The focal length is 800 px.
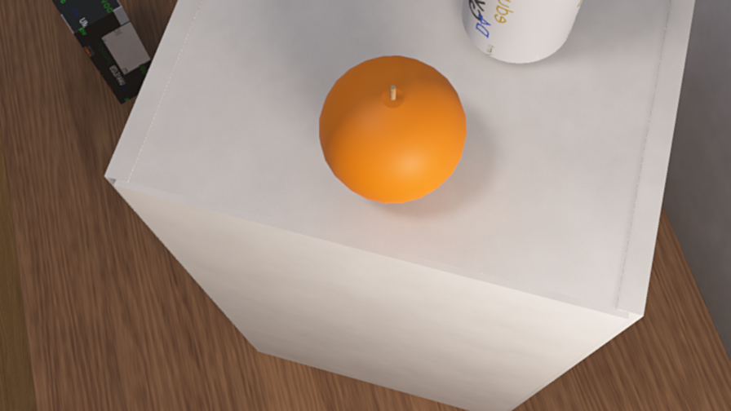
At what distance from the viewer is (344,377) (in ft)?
2.930

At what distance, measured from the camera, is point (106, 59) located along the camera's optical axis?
92.8cm

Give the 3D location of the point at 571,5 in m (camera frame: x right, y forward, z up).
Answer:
(0.102, 0.399, 0.100)

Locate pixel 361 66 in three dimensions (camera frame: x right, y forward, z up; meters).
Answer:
(-0.002, 0.383, 0.066)

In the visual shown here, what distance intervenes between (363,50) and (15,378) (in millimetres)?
1466

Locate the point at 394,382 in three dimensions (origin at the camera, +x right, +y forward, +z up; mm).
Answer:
(30, 837, -185)

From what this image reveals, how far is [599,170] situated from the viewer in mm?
423

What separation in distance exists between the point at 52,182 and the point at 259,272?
55.8cm

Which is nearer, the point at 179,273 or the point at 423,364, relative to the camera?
the point at 423,364

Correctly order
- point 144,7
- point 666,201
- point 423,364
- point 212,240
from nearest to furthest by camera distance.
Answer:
point 212,240 < point 423,364 < point 144,7 < point 666,201

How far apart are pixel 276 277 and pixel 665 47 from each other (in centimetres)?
27.4

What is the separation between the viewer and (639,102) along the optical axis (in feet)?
1.432

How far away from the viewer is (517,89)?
441 millimetres

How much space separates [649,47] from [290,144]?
0.680 ft

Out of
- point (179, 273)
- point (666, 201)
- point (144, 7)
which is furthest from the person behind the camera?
point (666, 201)

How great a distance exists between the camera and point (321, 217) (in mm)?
418

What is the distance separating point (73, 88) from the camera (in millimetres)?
1028

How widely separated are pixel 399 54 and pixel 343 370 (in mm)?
486

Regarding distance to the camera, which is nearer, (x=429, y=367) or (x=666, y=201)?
(x=429, y=367)

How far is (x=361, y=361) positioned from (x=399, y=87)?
446 mm

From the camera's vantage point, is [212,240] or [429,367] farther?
[429,367]

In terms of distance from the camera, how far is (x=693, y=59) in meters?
1.120

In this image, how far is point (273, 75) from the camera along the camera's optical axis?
1.470 ft
